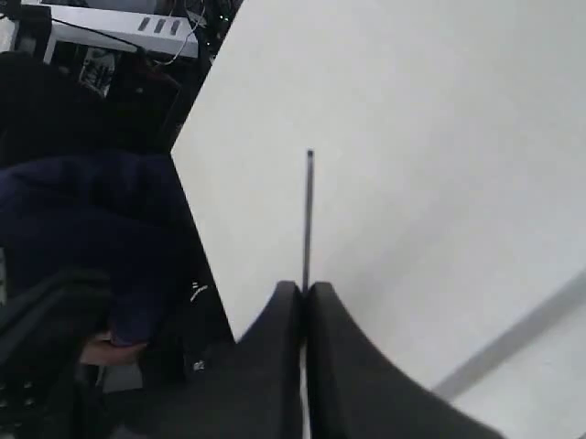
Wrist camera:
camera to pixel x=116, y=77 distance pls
around 2.00 meters
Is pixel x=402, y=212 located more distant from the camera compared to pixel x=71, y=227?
nope
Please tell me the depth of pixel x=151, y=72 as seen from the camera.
around 2.04 meters
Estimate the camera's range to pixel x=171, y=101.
around 2.17 meters
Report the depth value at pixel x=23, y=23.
around 1.68 meters
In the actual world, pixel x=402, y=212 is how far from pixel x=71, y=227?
around 0.64 meters
